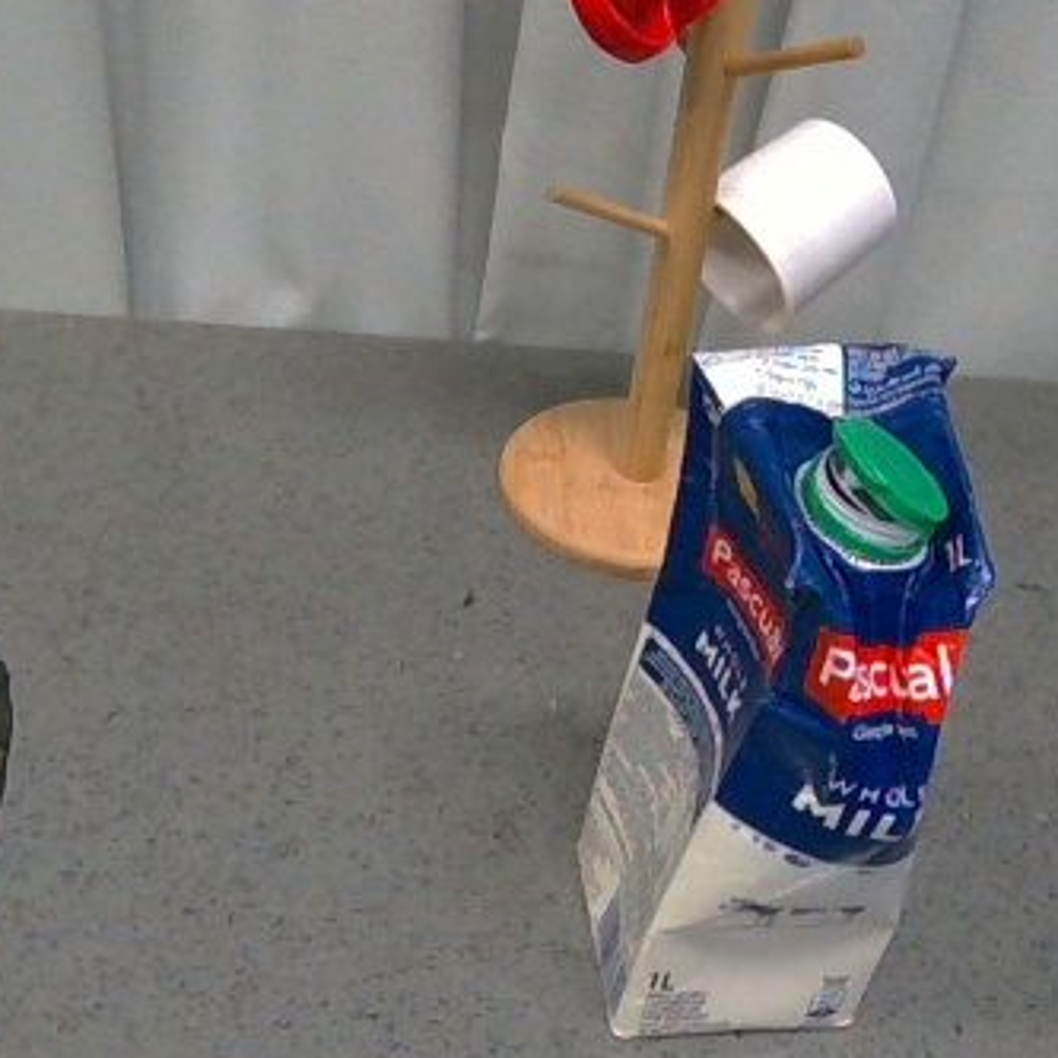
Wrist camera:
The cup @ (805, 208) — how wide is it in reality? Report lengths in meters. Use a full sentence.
The estimated width of the cup @ (805, 208) is 0.063 m.

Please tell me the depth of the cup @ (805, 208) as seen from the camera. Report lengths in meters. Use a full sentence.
The depth of the cup @ (805, 208) is 0.512 m.

